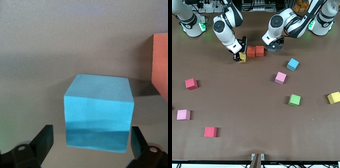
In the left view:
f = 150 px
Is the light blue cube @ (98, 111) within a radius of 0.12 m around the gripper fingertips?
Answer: yes
